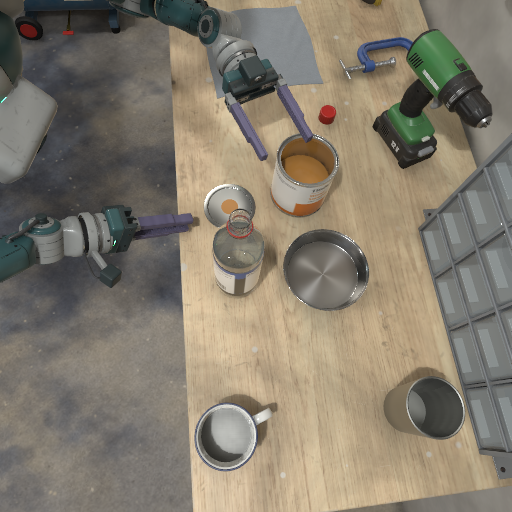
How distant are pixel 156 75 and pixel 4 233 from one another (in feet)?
3.273

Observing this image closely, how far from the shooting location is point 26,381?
149.4 cm

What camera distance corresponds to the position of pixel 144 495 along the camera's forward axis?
1.390 meters

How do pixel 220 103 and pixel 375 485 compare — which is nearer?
pixel 375 485

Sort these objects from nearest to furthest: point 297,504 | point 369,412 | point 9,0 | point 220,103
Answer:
point 9,0 < point 297,504 < point 369,412 < point 220,103

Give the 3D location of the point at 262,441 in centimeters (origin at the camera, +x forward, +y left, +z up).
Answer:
(66.3, -1.0, -29.1)

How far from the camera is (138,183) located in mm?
1810

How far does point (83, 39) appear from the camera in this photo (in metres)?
2.081

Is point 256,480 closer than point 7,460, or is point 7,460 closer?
point 256,480

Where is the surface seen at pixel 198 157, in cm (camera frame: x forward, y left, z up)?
(84.5, 11.5, 19.7)

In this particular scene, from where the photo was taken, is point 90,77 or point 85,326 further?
point 90,77

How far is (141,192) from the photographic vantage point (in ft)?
5.889

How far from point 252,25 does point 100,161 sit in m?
1.091

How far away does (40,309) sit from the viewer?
1589mm

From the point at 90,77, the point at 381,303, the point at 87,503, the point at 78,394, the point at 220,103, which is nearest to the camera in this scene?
the point at 381,303

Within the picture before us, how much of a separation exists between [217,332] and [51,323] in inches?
43.56

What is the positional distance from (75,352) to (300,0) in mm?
1339

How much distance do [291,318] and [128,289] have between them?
3.474 feet

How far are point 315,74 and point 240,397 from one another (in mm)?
701

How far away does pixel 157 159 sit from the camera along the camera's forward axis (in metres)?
1.859

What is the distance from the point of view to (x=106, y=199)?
69.79 inches

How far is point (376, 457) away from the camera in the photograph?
0.665m

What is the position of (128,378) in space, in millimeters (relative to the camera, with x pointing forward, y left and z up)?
(1519, 458, -440)
